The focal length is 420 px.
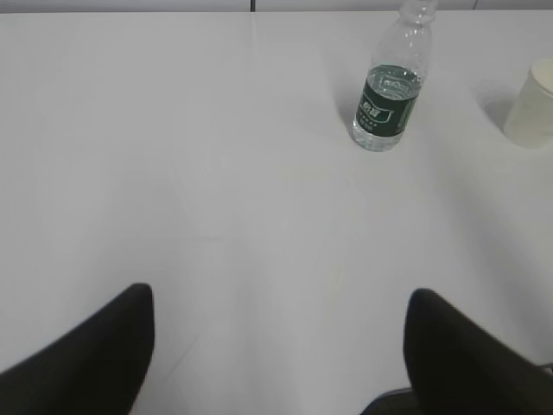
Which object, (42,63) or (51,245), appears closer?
(51,245)

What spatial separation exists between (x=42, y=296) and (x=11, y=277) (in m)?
0.037

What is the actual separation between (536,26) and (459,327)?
81.7 cm

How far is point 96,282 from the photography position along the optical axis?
0.375 m

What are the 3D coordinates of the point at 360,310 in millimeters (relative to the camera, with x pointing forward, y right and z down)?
(374, 72, 101)

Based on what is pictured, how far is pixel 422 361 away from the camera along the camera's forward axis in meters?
0.100

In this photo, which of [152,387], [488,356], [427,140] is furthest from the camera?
[427,140]

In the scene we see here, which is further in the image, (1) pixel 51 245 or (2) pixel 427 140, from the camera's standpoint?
(2) pixel 427 140

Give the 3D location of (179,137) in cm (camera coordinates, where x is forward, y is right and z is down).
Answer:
(49.9, -11.7, -6.9)

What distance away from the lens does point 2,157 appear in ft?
1.508

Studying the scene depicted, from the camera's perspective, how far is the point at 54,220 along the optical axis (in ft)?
1.356

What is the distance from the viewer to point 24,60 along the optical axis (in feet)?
1.882

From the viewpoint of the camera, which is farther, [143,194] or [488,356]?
[143,194]

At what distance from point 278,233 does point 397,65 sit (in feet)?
0.667

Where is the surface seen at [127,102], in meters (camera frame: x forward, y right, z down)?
(0.532, -0.189, -0.116)

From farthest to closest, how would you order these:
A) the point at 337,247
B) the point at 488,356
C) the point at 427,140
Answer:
the point at 427,140
the point at 337,247
the point at 488,356

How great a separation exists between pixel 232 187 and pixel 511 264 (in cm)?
29.0

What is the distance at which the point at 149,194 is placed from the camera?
0.441 metres

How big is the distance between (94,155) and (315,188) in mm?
247

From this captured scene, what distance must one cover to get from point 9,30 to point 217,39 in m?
0.297

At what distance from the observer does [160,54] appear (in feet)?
1.974

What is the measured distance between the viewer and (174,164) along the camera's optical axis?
471mm

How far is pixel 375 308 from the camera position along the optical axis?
0.377 m
